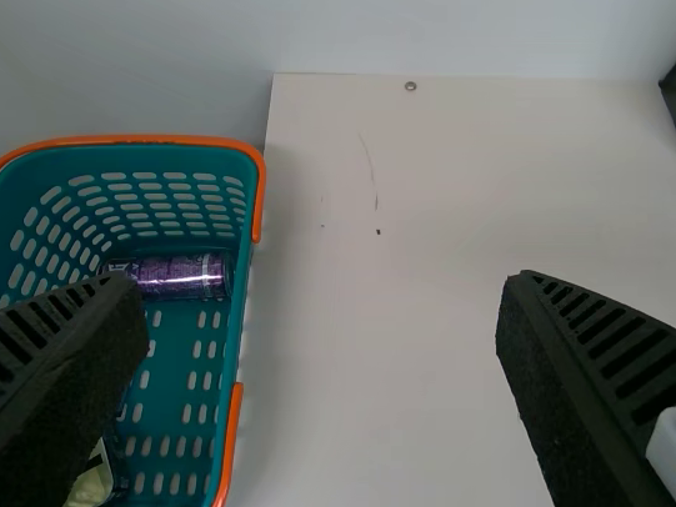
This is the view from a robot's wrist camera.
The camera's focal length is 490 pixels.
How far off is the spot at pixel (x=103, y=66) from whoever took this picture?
Approx. 0.602 m.
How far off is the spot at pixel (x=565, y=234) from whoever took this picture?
Approx. 0.495 m.
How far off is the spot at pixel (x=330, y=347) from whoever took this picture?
Approx. 0.450 m.
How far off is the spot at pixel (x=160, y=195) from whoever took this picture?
Approx. 0.577 m.
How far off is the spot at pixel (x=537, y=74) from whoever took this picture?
Approx. 0.585 m.
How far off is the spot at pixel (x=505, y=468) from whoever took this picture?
Approx. 0.400 m.
